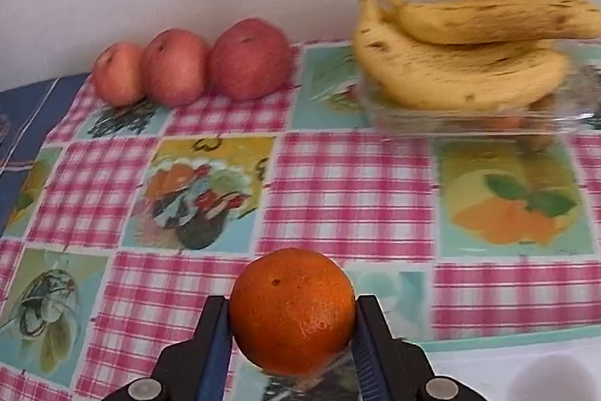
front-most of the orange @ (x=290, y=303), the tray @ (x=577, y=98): The orange.
